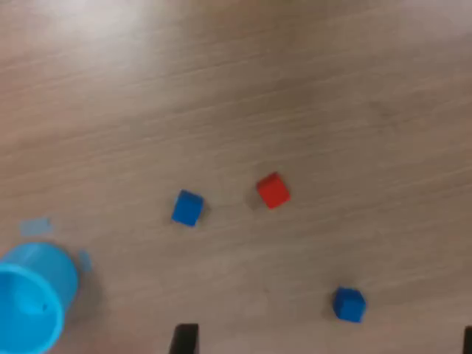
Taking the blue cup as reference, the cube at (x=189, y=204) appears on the right side in the photo.
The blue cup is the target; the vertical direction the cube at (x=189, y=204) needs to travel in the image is down.
